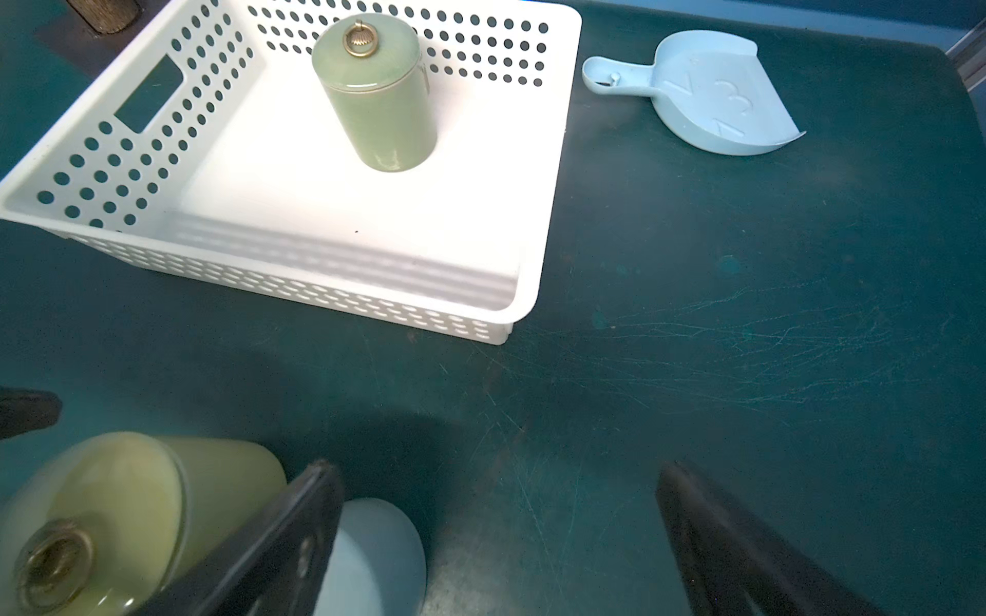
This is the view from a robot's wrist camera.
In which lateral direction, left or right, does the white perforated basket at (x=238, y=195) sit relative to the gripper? Left.
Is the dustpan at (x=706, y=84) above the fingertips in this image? Yes.
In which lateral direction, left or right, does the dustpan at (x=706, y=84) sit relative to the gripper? Right.
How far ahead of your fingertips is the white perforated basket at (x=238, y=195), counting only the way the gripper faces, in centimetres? ~25.1 centimetres.
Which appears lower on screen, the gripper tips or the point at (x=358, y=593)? The point at (x=358, y=593).
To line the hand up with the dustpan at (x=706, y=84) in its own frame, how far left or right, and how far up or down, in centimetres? 21.3 centimetres to the right, 10.9 centimetres up.
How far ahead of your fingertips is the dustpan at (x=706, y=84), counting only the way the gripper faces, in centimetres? ~34.9 centimetres.
